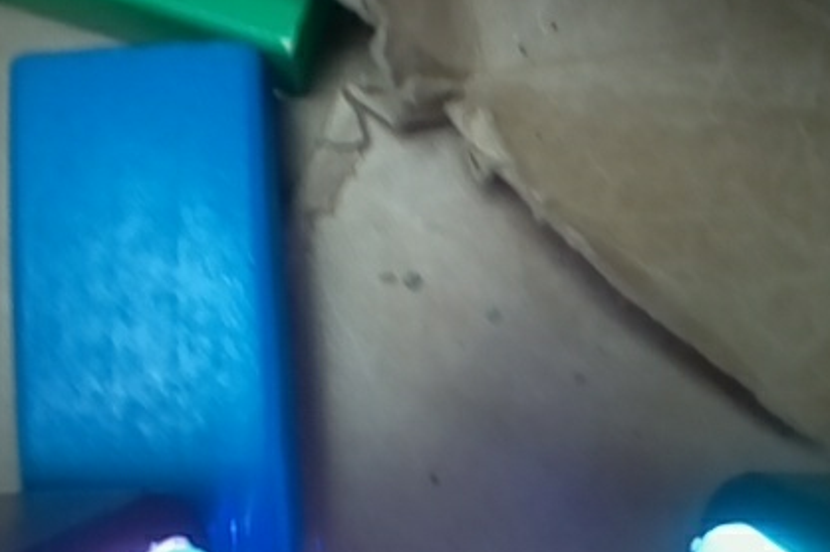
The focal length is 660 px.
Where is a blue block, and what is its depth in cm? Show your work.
Location: (151, 334)
Endpoints: (14, 323), (284, 308)
Size in pixels = sqrt((284 - 14)^2 + (323 - 308)^2) = 270 px
Actual size ≈ 2.9 cm
Depth = focal length * actual size / size in pixels = 660 * 2.9 / 270 = 7.1 cm
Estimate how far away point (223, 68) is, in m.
0.074
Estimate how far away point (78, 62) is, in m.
0.072
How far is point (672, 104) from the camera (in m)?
0.090
